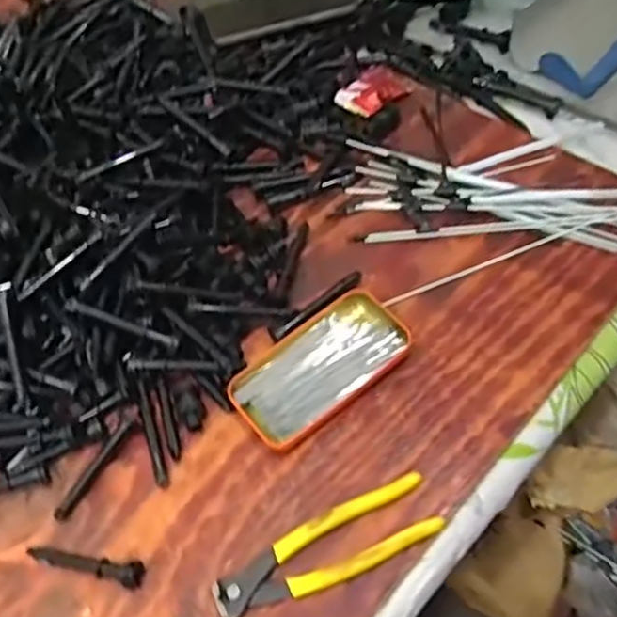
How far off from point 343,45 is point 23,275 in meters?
0.419

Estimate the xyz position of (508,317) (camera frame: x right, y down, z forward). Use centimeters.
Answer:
(16.6, 0.8, 56.2)

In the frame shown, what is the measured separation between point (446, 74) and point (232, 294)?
0.333 metres

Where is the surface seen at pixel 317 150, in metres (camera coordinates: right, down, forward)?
(0.009, -0.153, 0.680)

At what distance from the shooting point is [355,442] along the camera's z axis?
518 mm

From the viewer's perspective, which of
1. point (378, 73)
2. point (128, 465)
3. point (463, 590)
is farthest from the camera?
point (463, 590)

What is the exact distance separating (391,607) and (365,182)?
0.380 meters

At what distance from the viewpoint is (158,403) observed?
55.7 cm

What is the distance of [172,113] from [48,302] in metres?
0.224

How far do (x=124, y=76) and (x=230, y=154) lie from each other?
163mm

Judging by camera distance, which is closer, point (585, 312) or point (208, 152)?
point (585, 312)

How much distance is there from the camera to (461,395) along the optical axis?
53.1cm

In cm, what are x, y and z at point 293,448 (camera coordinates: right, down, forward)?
(-1.1, 10.9, 52.2)

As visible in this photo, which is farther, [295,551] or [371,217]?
[371,217]

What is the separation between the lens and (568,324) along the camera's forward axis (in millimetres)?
551

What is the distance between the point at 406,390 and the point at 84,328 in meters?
0.268

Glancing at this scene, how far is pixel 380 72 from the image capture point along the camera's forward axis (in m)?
0.728

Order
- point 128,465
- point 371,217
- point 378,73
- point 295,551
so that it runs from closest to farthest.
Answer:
point 295,551 < point 128,465 < point 371,217 < point 378,73

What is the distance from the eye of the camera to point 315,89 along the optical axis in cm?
71.9

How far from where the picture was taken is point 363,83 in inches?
27.83

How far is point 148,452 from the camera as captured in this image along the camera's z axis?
1.757ft

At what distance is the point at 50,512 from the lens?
53.0 centimetres

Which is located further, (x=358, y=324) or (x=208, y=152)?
(x=208, y=152)
